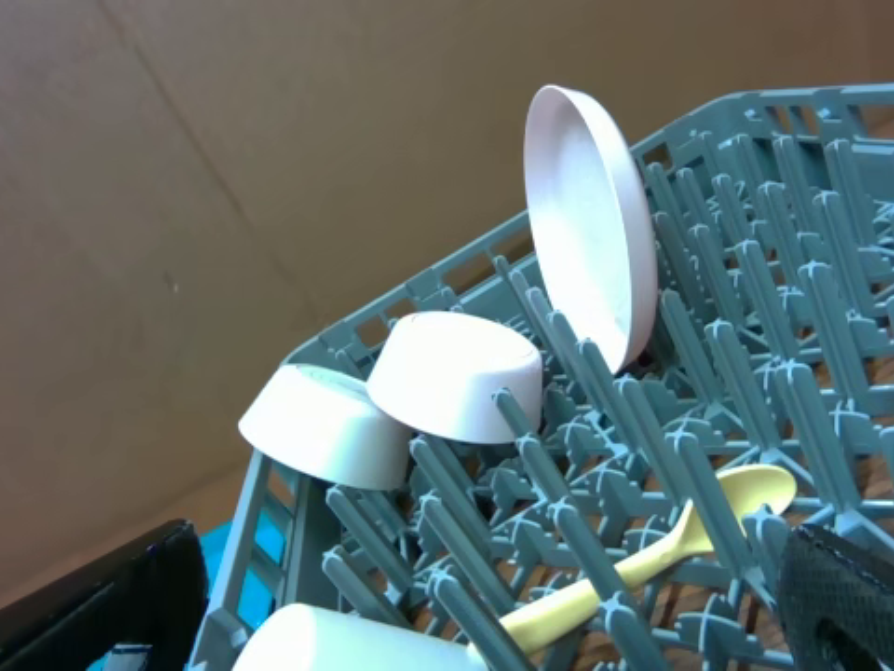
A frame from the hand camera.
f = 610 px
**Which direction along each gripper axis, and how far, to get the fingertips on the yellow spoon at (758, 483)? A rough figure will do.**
Right by 0.11m, down by 0.09m, forward by 0.14m

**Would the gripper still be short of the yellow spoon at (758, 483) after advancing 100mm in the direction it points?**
Yes

